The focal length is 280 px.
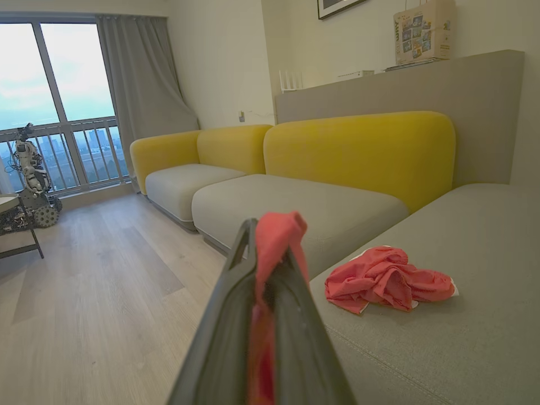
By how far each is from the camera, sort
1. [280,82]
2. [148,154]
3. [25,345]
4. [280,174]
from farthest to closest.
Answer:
[148,154] > [280,82] > [280,174] > [25,345]

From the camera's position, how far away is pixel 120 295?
1.337 meters

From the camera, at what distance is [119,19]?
9.818 ft

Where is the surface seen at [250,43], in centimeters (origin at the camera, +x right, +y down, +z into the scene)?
(-16.9, -132.5, 223.0)

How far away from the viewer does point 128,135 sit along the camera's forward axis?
3.293m

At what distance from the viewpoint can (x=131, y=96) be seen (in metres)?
3.209

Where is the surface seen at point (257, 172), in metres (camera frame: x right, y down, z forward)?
(-0.101, -0.232, 2.099)

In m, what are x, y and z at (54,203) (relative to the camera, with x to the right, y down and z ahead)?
(-2.209, 0.015, 2.741)

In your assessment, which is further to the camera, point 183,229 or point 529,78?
point 183,229

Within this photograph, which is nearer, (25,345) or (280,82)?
(25,345)

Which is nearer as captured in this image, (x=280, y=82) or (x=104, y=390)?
(x=104, y=390)

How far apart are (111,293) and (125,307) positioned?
0.599 ft

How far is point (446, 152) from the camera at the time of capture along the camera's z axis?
1150mm

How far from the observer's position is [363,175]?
52.43 inches

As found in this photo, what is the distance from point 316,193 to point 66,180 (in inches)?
129.30

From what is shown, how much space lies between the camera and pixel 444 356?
1.394ft

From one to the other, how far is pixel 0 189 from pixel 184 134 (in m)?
1.875

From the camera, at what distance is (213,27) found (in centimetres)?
258.7

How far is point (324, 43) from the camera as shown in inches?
79.21

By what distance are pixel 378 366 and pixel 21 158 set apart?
3.233 meters

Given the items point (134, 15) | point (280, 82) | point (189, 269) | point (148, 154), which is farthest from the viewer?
point (134, 15)

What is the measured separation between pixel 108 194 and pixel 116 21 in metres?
2.004

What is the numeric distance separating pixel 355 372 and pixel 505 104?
1.215 metres
